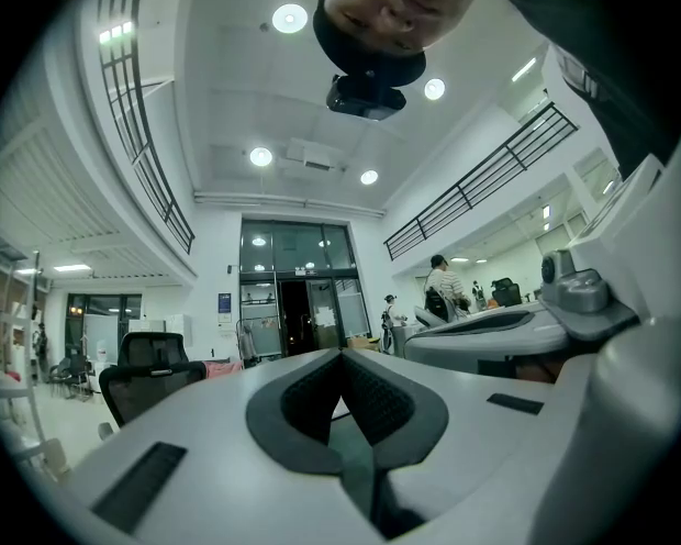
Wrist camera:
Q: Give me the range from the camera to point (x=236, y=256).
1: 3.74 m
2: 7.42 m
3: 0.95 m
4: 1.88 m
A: 1
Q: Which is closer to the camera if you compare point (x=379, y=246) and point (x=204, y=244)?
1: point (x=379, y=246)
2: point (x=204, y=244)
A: 2
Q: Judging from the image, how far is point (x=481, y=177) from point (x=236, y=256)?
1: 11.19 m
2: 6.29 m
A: 2
